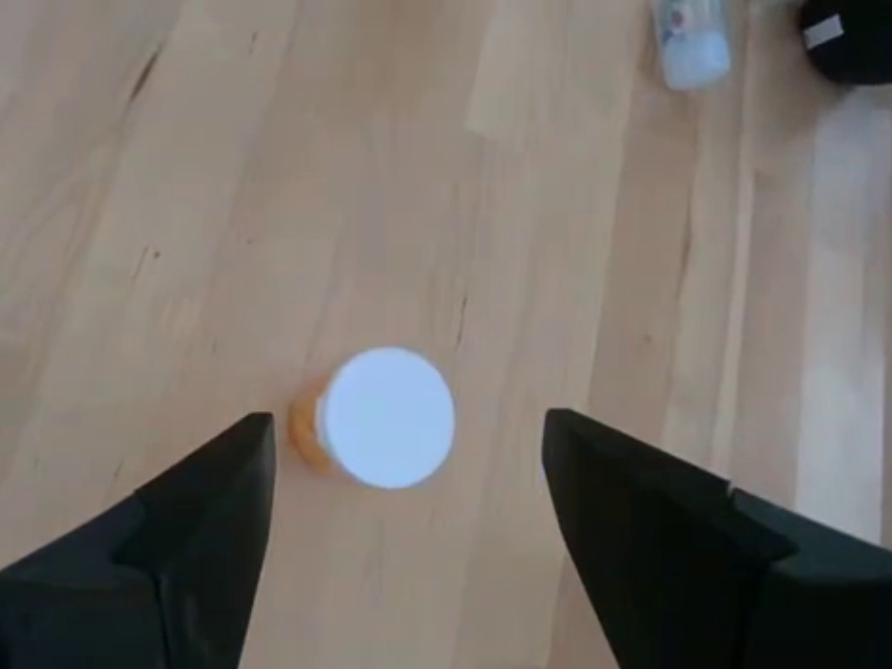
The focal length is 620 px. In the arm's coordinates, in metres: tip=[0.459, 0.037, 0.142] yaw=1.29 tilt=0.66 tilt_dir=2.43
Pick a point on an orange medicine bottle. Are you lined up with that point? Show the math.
Orange medicine bottle: at (376, 420)
Spot straight below the gripper: (266, 468)
Offset right in the image ≈ 0.023 m
Offset up in the image ≈ 0.013 m
Image right, in the arm's axes = (cos(yaw), sin(yaw)) = (cos(1.29), sin(1.29)) = (0.277, 0.961)
Image up, in the arm's axes = (-sin(yaw), cos(yaw)) = (-0.961, 0.277)
Move = offset right * image right + offset up * image up = 0.023 * (0.277, 0.961) + 0.013 * (-0.961, 0.277) = (-0.006, 0.026) m
New position = tip + move = (0.459, 0.037) + (-0.006, 0.026) = (0.453, 0.063) m
Length of the move = sqrt((-0.006)^2 + 0.026^2) = 0.027 m
Lined up (within 0.02 m)? 0.027 >= 0.02, so no
